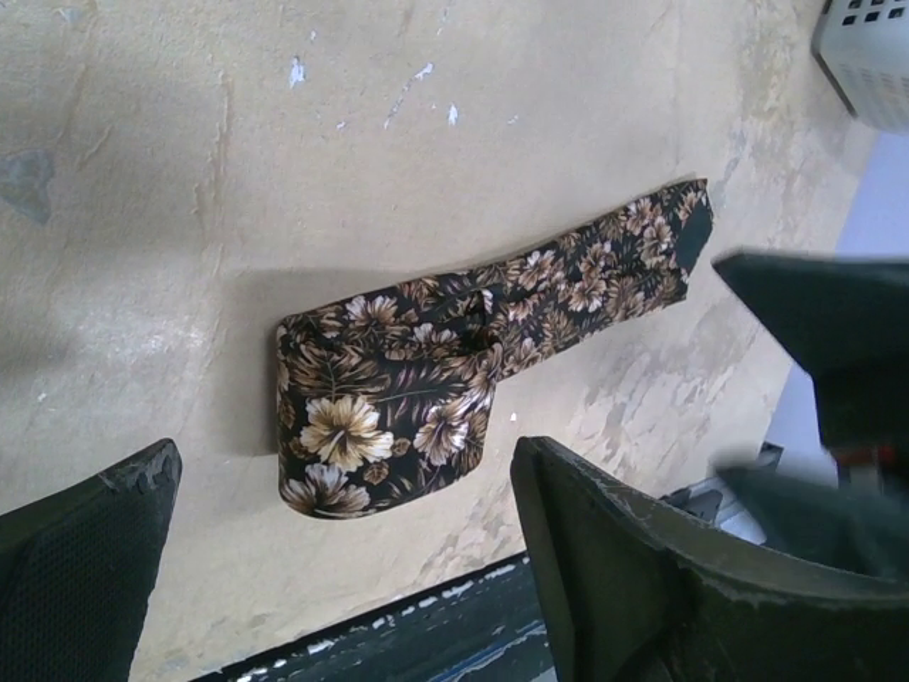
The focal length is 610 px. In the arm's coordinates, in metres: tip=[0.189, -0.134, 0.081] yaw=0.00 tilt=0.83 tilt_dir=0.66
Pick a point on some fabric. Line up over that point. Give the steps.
Fabric: pixel (399, 355)
Going straight down, the gripper lands at: (217, 362)
Offset right in the picture ≈ 0.049 m
Offset up in the picture ≈ 0.000 m
Picture right, in the arm's axes = (cos(yaw), sin(yaw)) = (cos(0.00), sin(0.00)) = (1.000, 0.000)
Picture up, in the arm's axes = (-sin(yaw), cos(yaw)) = (0.000, 1.000)
Move = offset right × picture right + offset up × picture up = 0.049 × (1.000, 0.000) + 0.000 × (0.000, 1.000) = (0.049, 0.000) m
New position = tip + move = (0.189, -0.134) + (0.049, 0.000) = (0.238, -0.134) m
Distance to move = √(0.049² + 0.000²) = 0.049 m
Lined up before the move (within 0.02 m)? 0.049 ≥ 0.02, so no
